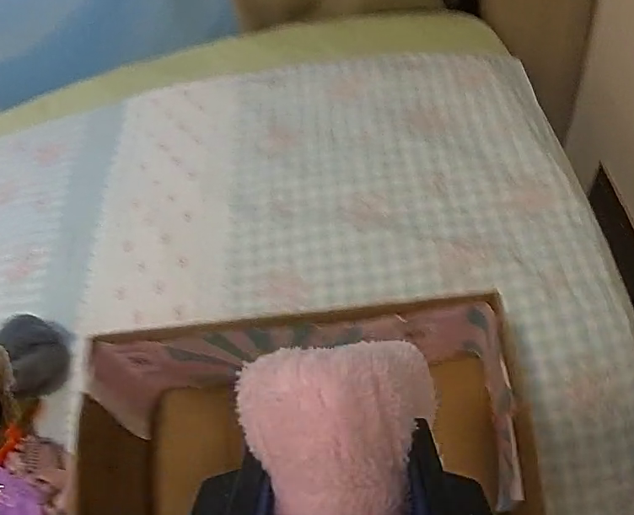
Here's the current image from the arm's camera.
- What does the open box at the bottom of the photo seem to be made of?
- It seems to be made of cardboard.
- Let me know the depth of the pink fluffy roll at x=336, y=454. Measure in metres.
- 0.096 m
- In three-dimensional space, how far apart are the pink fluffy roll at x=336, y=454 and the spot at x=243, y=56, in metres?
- 0.685 m
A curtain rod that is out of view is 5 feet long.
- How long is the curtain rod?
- The curtain rod is 5 feet long.
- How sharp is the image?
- Somewhat blurry and soft
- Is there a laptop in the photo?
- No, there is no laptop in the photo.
